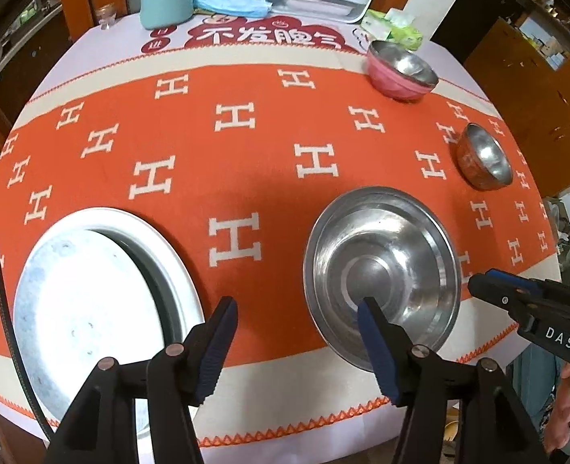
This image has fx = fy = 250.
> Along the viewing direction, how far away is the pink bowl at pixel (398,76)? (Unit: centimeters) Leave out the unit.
27
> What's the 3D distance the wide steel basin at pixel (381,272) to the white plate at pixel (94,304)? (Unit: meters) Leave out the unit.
0.27
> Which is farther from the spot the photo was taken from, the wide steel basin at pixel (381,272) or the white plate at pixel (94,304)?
wide steel basin
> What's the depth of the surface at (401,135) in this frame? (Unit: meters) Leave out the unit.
0.30
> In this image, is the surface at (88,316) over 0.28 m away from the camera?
No
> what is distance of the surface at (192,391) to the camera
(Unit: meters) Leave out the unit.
0.06
